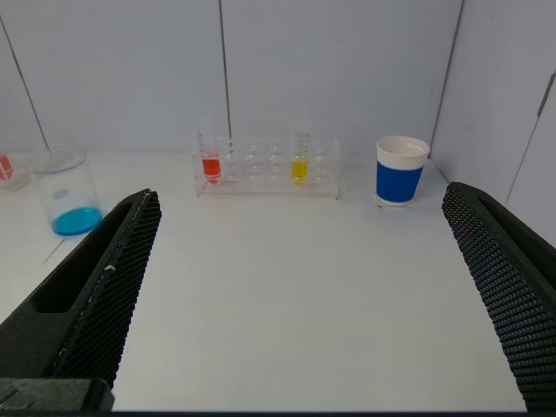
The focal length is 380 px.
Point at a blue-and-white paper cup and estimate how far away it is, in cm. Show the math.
Location: (402, 149)
Opposite edges: (401, 205), (403, 136)
Span in pixels = sqrt((403 - 401)^2 + (205 - 136)^2) = 69 px
Actual span ≈ 10.9 cm
Depth = focal length * actual span / span in pixels = 380 * 10.9 / 69 = 60.0 cm
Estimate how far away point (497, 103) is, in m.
0.499
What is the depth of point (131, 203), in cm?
11.4
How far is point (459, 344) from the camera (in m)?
0.377
